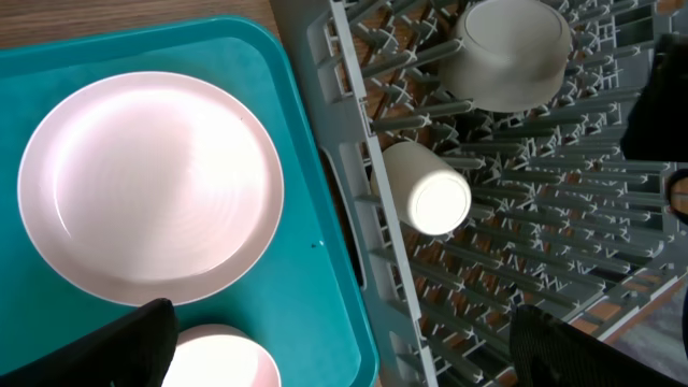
If the gripper's fingertips are the origin and the axes are the camera's (x right, y down, z forward), what are the beige cup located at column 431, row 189's coordinates in cm?
(7.0, -3.8, 18.4)
